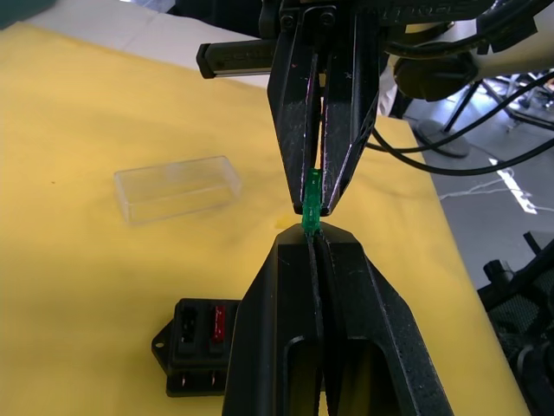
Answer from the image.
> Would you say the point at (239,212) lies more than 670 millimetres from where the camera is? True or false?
False
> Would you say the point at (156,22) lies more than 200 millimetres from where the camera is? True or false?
True
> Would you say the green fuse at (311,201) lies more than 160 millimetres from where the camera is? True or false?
False
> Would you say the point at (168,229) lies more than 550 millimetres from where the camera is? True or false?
False
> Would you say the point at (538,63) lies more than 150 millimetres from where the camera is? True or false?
True
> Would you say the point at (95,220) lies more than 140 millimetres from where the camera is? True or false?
True
